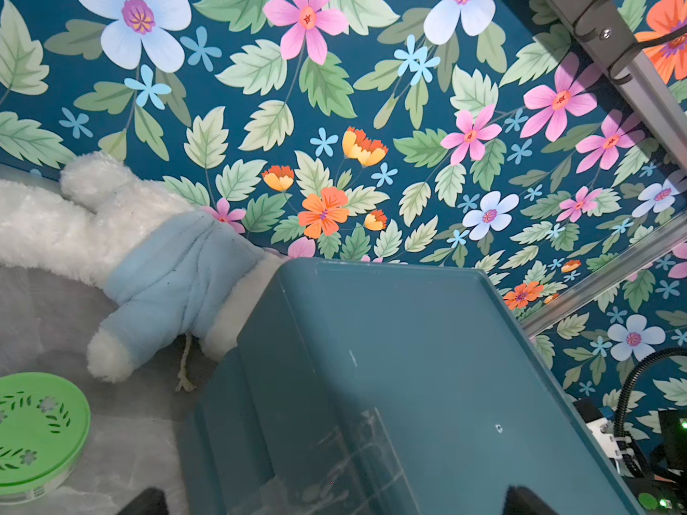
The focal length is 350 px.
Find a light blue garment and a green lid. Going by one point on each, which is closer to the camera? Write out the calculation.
Light blue garment: at (170, 285), depth ≈ 29.2 cm
Green lid: at (18, 426), depth ≈ 21.1 cm
Depths: 21.1 < 29.2
Answer: green lid
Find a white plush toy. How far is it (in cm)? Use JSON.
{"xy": [125, 237], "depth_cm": 28.9}
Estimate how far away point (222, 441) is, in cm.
22.4
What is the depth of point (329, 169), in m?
0.45
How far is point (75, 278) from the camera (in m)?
0.30
